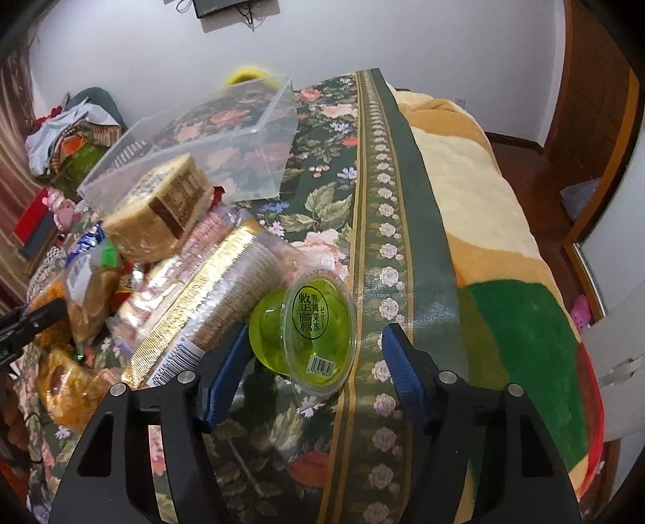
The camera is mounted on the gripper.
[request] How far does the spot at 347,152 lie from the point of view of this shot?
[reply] Maybe 22.6 centimeters.
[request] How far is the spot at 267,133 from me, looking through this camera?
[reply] Looks like 16.3 centimeters.
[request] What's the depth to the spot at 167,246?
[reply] Looks like 12.7 centimeters.
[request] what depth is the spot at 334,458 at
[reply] Estimated at 8.5 centimeters.
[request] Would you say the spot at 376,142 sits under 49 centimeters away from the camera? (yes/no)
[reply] Yes.
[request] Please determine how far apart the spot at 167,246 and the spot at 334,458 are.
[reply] About 14.0 centimeters apart.
